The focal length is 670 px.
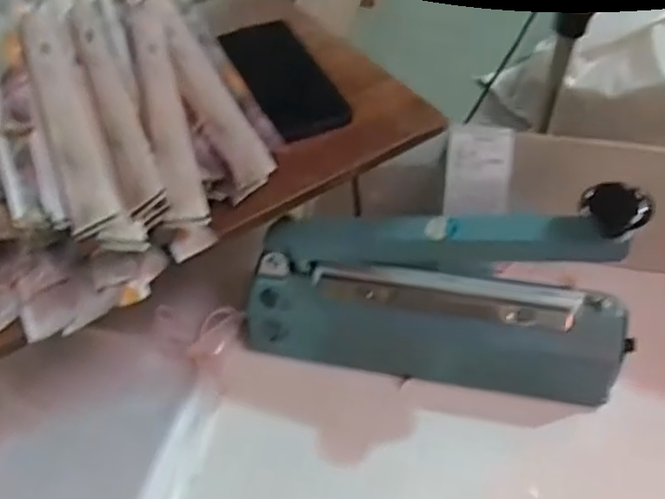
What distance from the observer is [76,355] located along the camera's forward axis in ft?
1.882

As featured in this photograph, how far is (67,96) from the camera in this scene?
50.5cm

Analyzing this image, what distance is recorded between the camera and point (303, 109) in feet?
1.855

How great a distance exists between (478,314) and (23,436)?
1.250ft

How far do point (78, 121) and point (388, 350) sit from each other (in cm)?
30.6

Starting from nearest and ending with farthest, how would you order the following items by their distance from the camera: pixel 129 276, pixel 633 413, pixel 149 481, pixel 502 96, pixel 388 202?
pixel 129 276 → pixel 149 481 → pixel 633 413 → pixel 388 202 → pixel 502 96

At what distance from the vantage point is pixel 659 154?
0.566 metres

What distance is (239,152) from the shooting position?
1.636 ft

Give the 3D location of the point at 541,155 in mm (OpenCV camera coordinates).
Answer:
(180, -81, 576)

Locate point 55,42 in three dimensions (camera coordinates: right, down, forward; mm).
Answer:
(-228, -170, 547)

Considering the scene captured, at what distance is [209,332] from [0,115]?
238 millimetres

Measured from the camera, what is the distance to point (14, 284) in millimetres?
442

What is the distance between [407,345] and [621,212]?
0.672 feet

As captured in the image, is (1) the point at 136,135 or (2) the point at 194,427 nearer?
(1) the point at 136,135

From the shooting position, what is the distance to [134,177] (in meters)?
0.450

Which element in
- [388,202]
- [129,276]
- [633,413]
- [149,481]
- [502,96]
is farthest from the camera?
[502,96]

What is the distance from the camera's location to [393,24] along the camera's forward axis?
6.665 ft

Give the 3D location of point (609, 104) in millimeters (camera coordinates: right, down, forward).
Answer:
(631, -329, 1516)

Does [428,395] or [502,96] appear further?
[502,96]

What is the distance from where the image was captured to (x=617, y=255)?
467mm

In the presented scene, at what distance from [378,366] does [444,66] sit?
5.194ft

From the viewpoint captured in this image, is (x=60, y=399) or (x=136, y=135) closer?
(x=136, y=135)

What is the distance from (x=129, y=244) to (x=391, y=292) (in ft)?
0.734
